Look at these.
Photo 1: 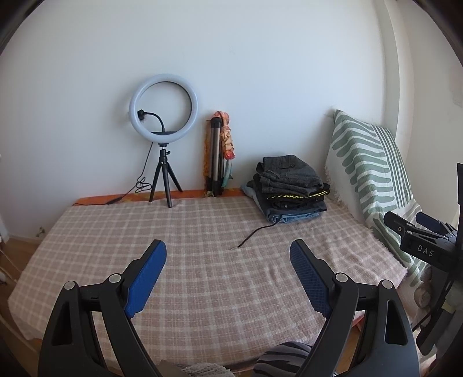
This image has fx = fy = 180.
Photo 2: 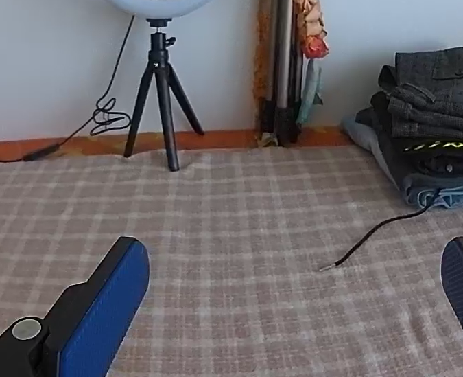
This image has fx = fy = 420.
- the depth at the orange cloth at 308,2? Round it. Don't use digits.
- Twenty-two inches.
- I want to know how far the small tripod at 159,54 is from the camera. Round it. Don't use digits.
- Twenty-three inches.
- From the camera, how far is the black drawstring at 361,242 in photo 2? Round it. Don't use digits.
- Eighteen inches.
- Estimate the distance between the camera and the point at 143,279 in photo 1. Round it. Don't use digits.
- Three inches.
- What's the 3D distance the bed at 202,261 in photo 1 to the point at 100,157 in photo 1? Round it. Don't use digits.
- Twenty-two inches.
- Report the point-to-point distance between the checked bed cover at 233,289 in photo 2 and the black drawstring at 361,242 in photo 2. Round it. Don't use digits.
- Six inches.
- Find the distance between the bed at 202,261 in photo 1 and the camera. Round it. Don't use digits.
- Fifteen inches.
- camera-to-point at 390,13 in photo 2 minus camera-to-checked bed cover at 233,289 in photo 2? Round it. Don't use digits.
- Seven inches.
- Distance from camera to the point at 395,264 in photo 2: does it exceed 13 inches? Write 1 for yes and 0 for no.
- 1
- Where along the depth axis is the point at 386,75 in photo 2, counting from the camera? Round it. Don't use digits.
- Twenty-four inches.
